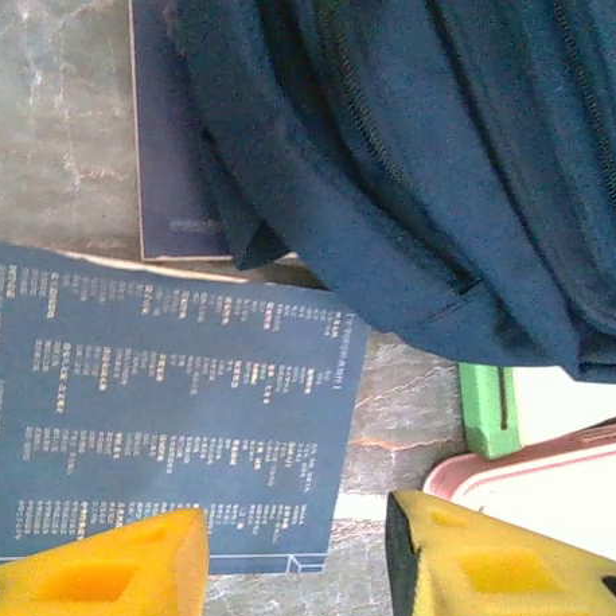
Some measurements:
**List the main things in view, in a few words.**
Dark blue bag, blue printed item, dark flat item, green-and-white object, pink-edged object, yellow gripper fingers

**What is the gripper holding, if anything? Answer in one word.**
Nothing

**Depth reading at the blue book @ (x=106, y=404)?**
200 millimeters

**so is the blue book @ (x=106, y=404) left of the tool tip or what**
yes

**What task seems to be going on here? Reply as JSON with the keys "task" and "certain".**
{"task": "possibly reaching down to pick up or move something on the surface", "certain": false}

